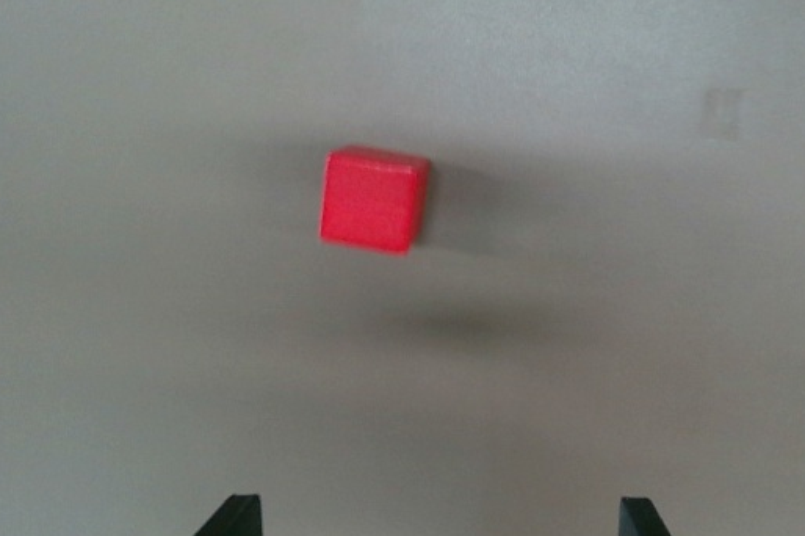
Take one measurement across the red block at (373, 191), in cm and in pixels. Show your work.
Physical size ≈ 5.5 cm
Opposite edges: (364, 248), (380, 151)
Size in the image = √((380 - 364)² + (248 - 151)²) = 98 px
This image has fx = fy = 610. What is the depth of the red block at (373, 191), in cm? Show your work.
Distance from the camera = focal length × physical size / size in the image = 610 × 5.5 / 98 = 34.2 cm
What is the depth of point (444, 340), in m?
0.405
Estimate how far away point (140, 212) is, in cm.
38.5
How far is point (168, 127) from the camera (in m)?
0.367
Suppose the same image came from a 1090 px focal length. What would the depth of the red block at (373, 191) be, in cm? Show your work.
Distance from the camera = focal length × physical size / size in the image = 1090 × 5.5 / 98 = 61.2 cm
